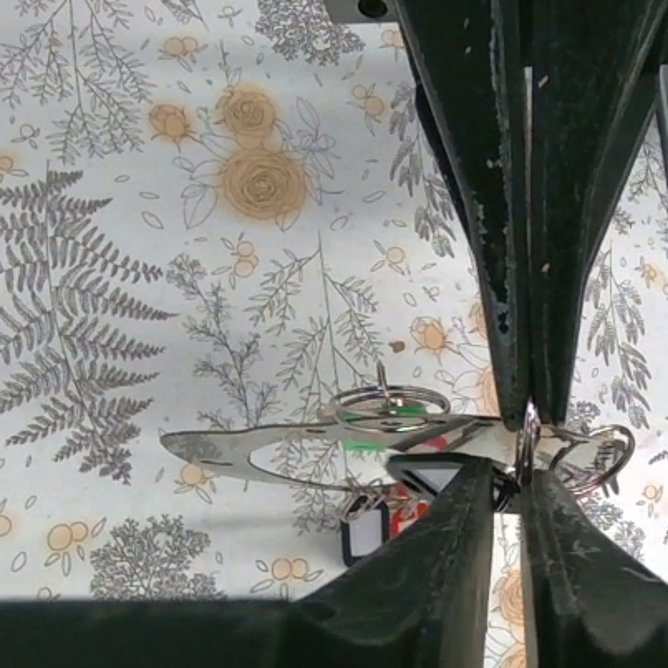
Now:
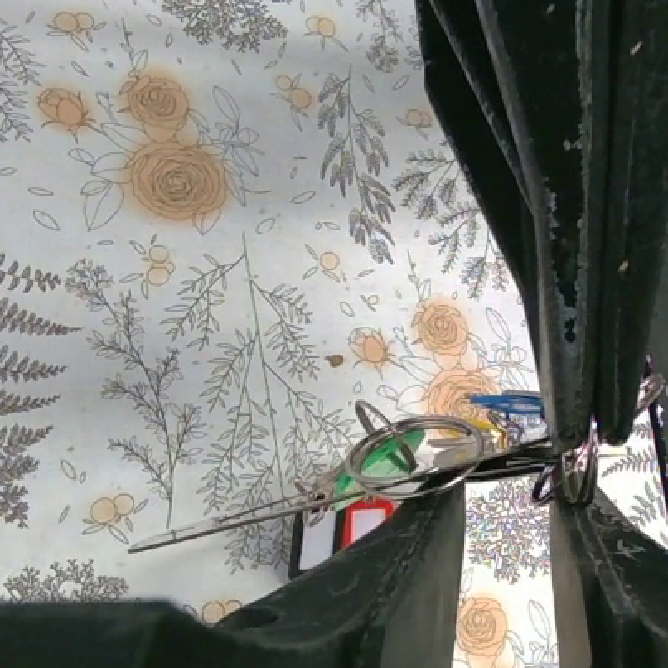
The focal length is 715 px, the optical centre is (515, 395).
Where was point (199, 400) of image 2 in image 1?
[276, 379]
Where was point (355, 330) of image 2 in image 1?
[417, 319]
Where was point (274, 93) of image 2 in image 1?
[350, 102]
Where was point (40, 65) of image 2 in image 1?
[152, 85]
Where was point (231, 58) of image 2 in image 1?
[313, 72]
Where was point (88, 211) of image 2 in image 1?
[187, 211]
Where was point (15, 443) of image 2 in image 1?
[122, 412]
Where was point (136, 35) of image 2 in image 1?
[232, 55]
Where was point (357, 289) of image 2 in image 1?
[420, 281]
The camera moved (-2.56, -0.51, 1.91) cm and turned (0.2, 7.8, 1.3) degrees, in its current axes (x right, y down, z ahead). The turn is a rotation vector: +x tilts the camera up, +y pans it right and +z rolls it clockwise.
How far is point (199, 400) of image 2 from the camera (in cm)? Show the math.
In image 1: (276, 379)
Lens distortion: small
With the camera's turn undone = (276, 379) rotated by (-0.2, -7.8, -1.3) degrees = (162, 388)
Parallax in x = 162 - 199 = -37 px
Pixels from centre = 162 - 515 = -353 px
Depth = (focal length * move right - pixels from centre * move ahead) / parallax = (715 * (-2.56) - (-353) * 1.91) / (-37) = (-1830.4 - (-674.23)) / (-37) = -1156.17 / (-37) = 31.2 cm
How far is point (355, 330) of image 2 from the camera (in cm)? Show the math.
In image 1: (417, 319)
Lens distortion: small
With the camera's turn undone = (417, 319) rotated by (-0.2, -7.8, -1.3) degrees = (314, 323)
Parallax in x = 314 - 355 = -41 px
Pixels from centre = 314 - 515 = -201 px
Depth = (focal length * move right - pixels from centre * move ahead) / parallax = (715 * (-2.56) - (-201) * 1.91) / (-41) = (-1830.4 - (-383.91)) / (-41) = -1446.49 / (-41) = 35.3 cm
